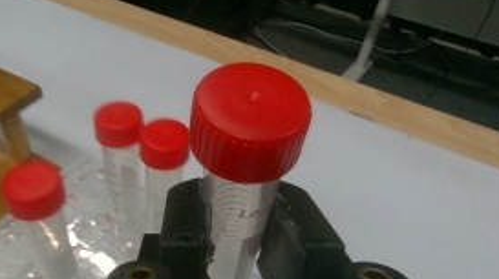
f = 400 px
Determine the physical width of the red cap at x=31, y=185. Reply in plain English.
It measures about 0.019 metres.
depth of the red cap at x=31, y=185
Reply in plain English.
Roughly 0.137 metres.
